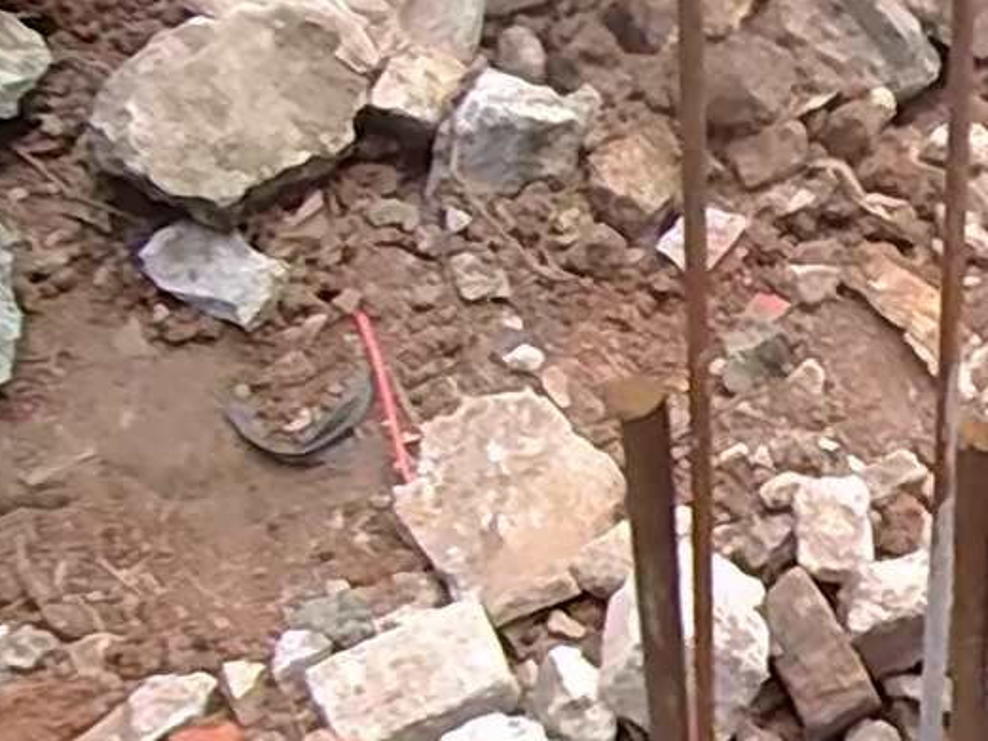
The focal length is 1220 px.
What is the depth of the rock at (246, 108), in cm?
93.0
